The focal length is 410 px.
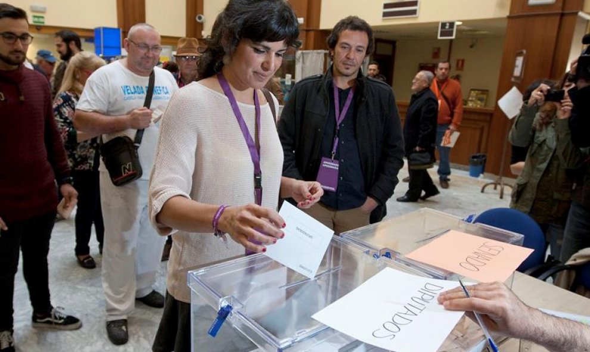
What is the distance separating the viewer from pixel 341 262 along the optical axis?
3.48ft

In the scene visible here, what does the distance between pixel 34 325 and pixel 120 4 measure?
9.22 m

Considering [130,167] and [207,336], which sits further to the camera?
[130,167]

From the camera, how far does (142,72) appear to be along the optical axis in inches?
87.2

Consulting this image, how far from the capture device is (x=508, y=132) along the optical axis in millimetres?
5961

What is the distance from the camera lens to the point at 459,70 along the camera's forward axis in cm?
934

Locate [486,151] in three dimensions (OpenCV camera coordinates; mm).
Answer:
(3082, -393, 6613)

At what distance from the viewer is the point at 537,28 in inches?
221

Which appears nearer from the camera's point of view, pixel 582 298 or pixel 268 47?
pixel 268 47

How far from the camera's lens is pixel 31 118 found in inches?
73.9

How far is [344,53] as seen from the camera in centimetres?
200

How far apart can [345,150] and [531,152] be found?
1540 mm

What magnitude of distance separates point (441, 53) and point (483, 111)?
3.53m

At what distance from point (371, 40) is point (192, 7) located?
9747 millimetres

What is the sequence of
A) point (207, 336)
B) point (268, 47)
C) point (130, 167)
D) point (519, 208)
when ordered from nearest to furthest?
1. point (207, 336)
2. point (268, 47)
3. point (130, 167)
4. point (519, 208)

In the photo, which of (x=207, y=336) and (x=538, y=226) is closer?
(x=207, y=336)

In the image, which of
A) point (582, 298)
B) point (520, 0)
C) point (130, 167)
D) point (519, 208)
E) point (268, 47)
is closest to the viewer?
point (268, 47)

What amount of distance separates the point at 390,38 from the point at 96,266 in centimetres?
890

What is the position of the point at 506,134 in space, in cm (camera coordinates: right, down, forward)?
(308, -60, 598)

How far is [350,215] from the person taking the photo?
2.07 meters

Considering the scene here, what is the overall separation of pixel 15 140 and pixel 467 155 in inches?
263

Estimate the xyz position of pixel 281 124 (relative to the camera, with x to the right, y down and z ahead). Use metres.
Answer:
(-0.07, -0.27, 2.15)

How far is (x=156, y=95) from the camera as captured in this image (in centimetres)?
223
